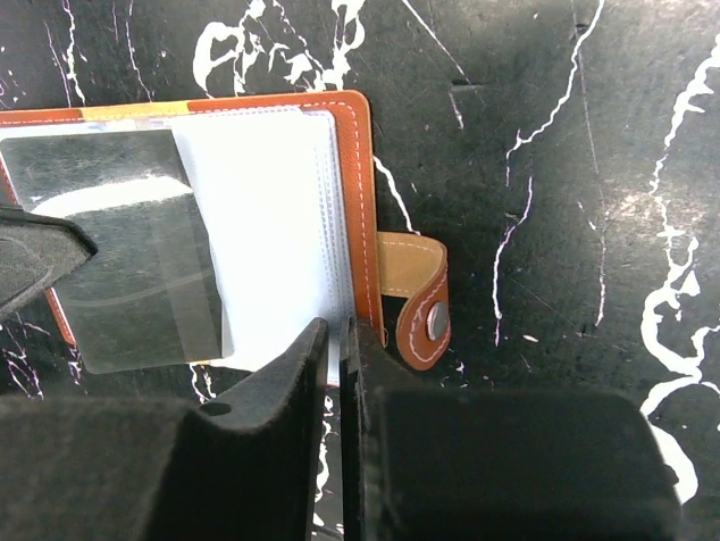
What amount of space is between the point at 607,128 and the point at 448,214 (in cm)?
4.4

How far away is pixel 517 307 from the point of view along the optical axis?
5.28 inches

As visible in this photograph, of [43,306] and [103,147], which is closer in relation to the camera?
[103,147]

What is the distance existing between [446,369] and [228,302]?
8.0 cm

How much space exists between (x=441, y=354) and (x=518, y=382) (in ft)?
0.093

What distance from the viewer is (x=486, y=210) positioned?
0.125 meters

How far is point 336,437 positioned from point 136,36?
16.1 cm

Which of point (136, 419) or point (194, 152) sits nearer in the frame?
point (136, 419)

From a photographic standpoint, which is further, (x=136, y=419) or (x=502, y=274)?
(x=502, y=274)

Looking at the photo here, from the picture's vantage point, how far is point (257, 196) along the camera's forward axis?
5.38 inches

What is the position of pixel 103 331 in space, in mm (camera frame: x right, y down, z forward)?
(-91, 22, 157)

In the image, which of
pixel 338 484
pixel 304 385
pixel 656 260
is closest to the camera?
pixel 304 385

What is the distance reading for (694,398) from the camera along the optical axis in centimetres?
12.8

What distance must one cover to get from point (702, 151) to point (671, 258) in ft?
0.089

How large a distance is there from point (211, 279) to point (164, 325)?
2.6 centimetres

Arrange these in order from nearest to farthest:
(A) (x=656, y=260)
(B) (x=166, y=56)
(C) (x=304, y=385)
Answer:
(C) (x=304, y=385)
(A) (x=656, y=260)
(B) (x=166, y=56)

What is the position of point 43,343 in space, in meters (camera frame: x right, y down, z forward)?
(-0.166, 0.038, 0.231)

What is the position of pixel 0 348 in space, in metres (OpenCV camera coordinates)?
(-0.202, 0.044, 0.248)

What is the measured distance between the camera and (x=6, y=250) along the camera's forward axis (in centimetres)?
13.0

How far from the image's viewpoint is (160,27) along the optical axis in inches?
5.28

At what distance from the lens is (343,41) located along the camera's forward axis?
4.67 inches

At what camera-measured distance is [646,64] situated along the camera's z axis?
9.9 cm

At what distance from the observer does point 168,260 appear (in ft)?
0.488
